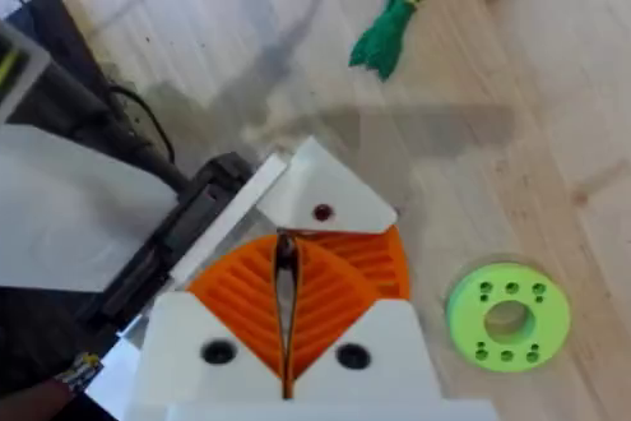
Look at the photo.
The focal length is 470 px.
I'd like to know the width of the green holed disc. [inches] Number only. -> 3.6
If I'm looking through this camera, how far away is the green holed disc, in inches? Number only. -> 15.0
